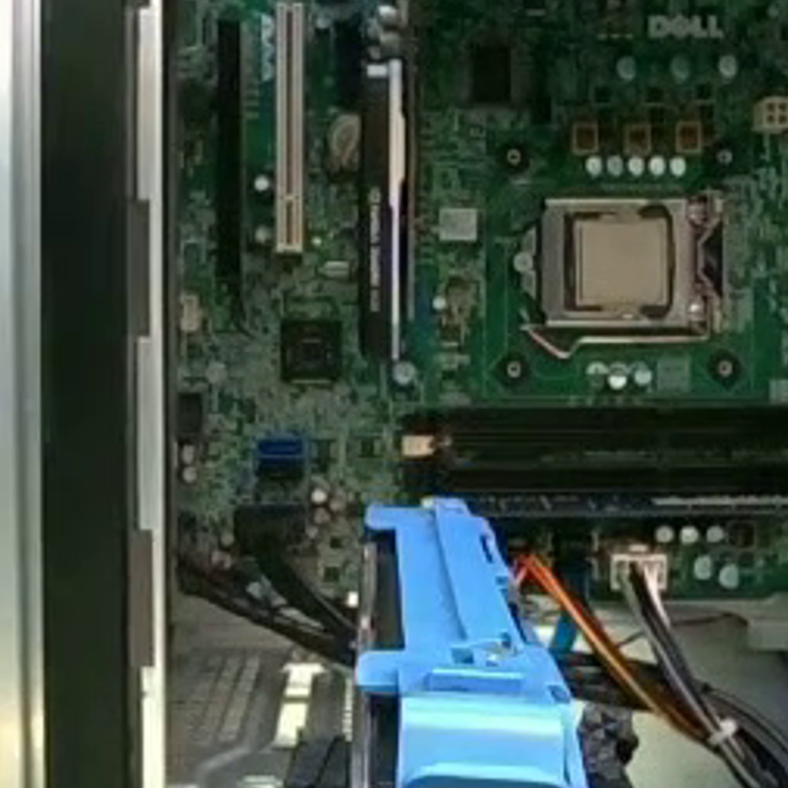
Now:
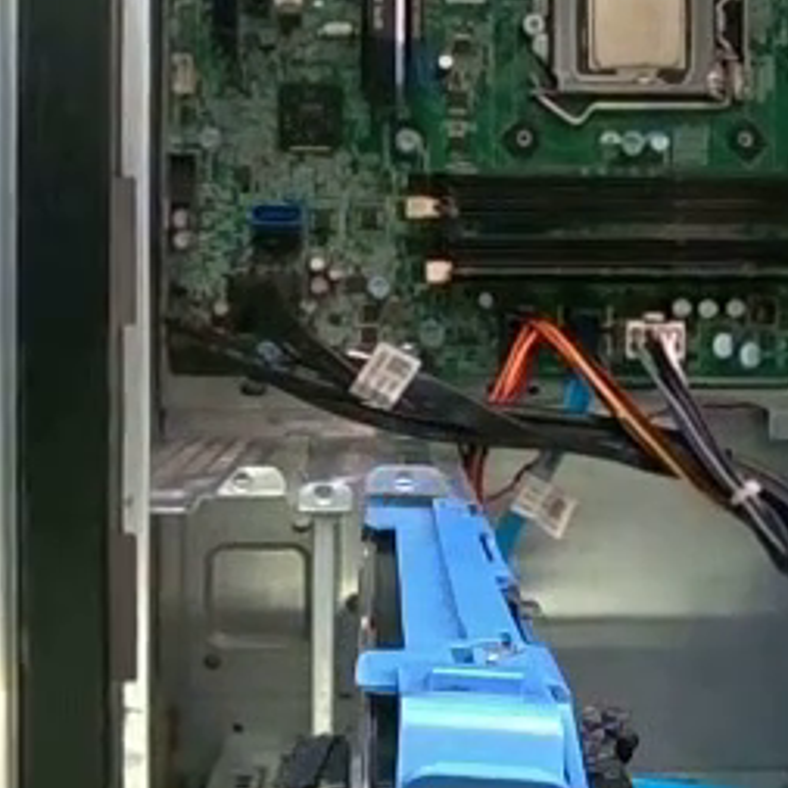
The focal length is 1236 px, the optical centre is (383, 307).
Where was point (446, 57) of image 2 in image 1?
[440, 295]
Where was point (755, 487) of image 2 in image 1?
[730, 726]
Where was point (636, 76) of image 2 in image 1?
[621, 312]
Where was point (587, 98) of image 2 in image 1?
[574, 333]
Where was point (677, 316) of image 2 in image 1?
[660, 544]
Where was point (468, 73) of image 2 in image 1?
[461, 307]
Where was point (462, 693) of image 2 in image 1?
on the gripper
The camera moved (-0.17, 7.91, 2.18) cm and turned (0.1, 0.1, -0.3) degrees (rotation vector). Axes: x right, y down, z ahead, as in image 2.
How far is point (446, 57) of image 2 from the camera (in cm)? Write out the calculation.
Match in image 1: (440, 295)
Lens distortion: small
Without the rotation = (440, 295) rotated by (-0.1, -0.1, 0.3) degrees = (438, 297)
Disparity in y = 297 − 57 = 240 px
Pixels from centre = 297 − 307 = -10 px
Depth = (focal length × move down − pixels from centre × move ahead) ÷ disparity = (1236 × 7.91 − (-10) × 2.18) ÷ 240 = (9776.76 − (-21.8)) ÷ 240 = 9798.56 ÷ 240 = 40.8 cm
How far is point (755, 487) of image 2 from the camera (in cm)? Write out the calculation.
Match in image 1: (730, 726)
Lens distortion: small
Without the rotation = (730, 726) rotated by (-0.1, -0.1, 0.3) degrees = (726, 730)
Disparity in y = 730 − 487 = 243 px
Pixels from centre = 730 − 307 = 423 px
Depth = (focal length × move down − pixels from centre × move ahead) ÷ disparity = (1236 × 7.91 − 423 × 2.18) ÷ 243 = (9776.76 − 922.14) ÷ 243 = 8854.62 ÷ 243 = 36.4 cm
